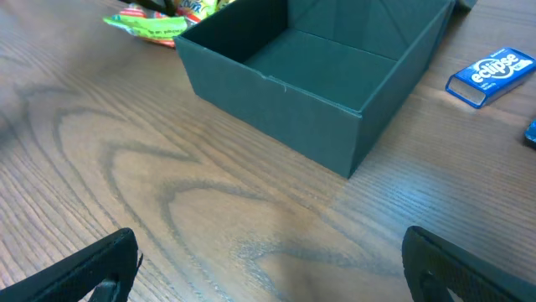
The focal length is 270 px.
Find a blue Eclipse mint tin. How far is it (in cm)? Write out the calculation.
Position in the image: (497, 74)
Endpoints: (481, 58), (501, 95)
Apparent size = √((501 - 481)² + (95 - 58)²) = 42 px
Physical size ≈ 4.3 cm
Distance = focal length · physical size / apparent size = 270 · 4.3 / 42 = 27.6 cm
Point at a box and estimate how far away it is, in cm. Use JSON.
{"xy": [310, 66], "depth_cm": 33.2}
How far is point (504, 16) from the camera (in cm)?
35.8
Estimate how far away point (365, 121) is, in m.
0.191
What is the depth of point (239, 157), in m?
0.264
